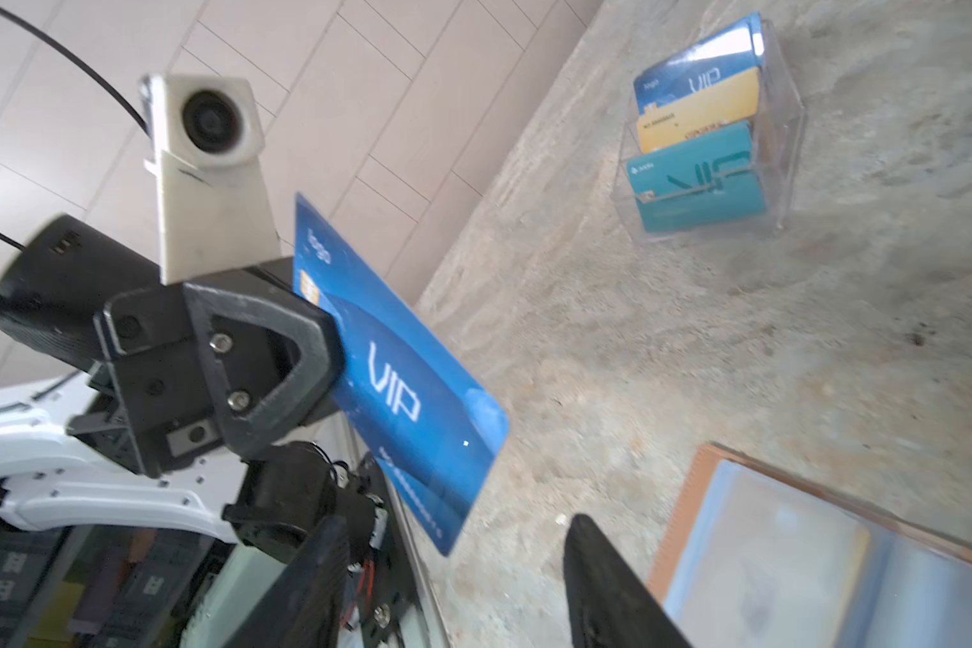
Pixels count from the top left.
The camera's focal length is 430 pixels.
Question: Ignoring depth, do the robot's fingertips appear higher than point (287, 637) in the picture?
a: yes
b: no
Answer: a

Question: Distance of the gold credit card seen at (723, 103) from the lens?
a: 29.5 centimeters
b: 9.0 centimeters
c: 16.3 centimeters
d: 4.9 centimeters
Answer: a

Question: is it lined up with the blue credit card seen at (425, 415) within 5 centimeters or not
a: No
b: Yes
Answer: b

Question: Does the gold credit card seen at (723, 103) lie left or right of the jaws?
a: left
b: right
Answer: b

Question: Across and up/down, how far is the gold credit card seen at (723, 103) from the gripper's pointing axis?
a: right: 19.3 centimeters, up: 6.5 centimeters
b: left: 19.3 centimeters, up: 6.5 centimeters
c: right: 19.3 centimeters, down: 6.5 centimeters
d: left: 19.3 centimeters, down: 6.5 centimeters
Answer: a

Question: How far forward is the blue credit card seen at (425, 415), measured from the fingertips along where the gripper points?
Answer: 1.6 centimeters

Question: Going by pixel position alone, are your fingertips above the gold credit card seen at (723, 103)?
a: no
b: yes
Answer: a

